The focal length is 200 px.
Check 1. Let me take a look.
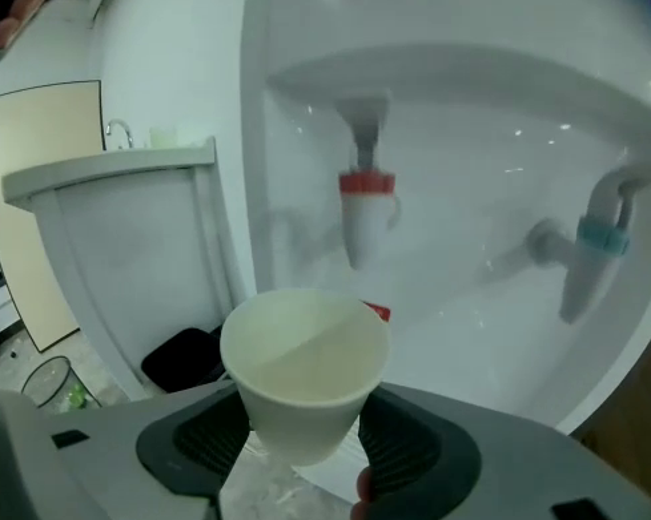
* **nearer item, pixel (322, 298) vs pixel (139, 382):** Pixel (322, 298).
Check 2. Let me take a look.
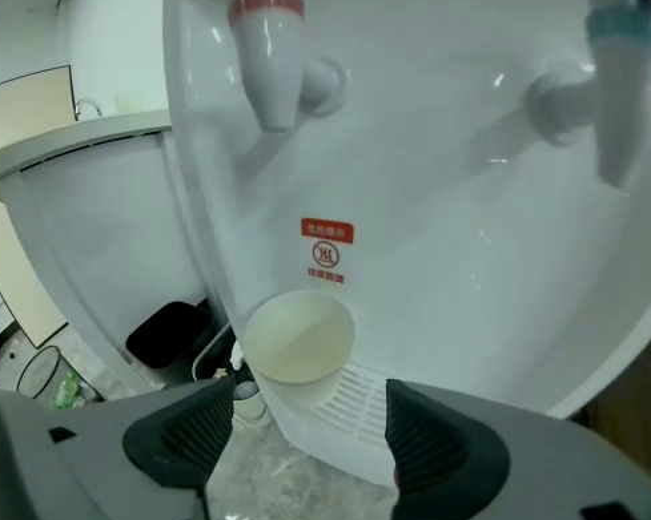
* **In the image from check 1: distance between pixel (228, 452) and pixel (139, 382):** 609 millimetres.
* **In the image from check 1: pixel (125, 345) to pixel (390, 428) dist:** 619 millimetres.
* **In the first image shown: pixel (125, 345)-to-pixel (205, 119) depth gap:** 123 millimetres.
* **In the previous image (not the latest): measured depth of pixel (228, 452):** 57 millimetres.
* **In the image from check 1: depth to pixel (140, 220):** 364 millimetres.
